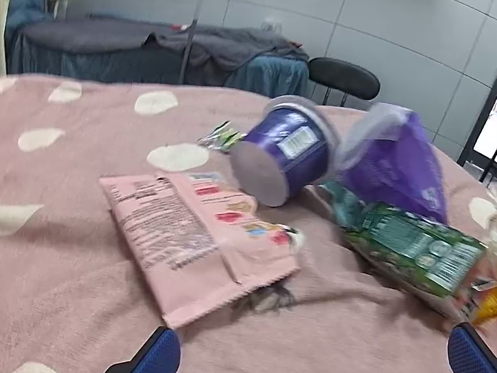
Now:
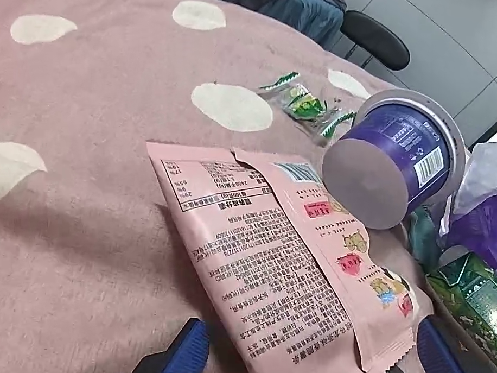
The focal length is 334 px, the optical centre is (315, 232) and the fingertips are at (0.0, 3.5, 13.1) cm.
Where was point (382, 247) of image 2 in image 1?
[291, 217]
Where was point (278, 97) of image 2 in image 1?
[214, 143]
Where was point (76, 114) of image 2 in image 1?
[69, 182]
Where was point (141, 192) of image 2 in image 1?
[101, 207]
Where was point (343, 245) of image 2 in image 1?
[226, 208]
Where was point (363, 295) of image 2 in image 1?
[233, 231]
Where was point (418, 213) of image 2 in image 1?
[332, 189]
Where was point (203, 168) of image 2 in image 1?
[129, 184]
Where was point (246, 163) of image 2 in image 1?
[162, 177]
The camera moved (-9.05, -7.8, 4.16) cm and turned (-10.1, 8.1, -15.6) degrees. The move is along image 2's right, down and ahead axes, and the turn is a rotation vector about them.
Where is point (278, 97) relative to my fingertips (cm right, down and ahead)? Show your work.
Same point in image 1: (214, 143)
Lens distortion: small
With the camera's turn undone = (214, 143) rotated by (10.1, -8.1, 15.6) degrees = (191, 35)
Disparity in x = 191 - 278 = -87 px
Pixels from centre = 191 - 315 = -124 px
Depth = (focal length * move right - pixels from centre * move ahead) / disparity = (334 * (-9.05) - (-124) * 4.16) / (-87) = (-3022.7 - (-515.84)) / (-87) = -2506.86 / (-87) = 28.8 cm
Right of the camera ~ -3.4 cm
Down from the camera ~ -12.4 cm
Offset = (right, down, depth) - fingertips = (-3.4, -12.4, 28.8) - (0.0, 3.5, 13.1) = (-3.4, -15.9, 15.7) cm
Would the fingertips close on that exact spot? no
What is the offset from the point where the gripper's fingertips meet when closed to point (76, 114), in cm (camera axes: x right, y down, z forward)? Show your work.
Same point in image 1: (69, 182)
Lens distortion: too large to triangulate
Depth by eye ~ 15.6 cm
Right of the camera ~ -14.6 cm
Down from the camera ~ -7.2 cm
Offset = (right, down, depth) - fingertips = (-14.6, -7.2, 15.6) - (0.0, 3.5, 13.1) = (-14.6, -10.7, 2.5) cm
Would the fingertips close on that exact spot? no
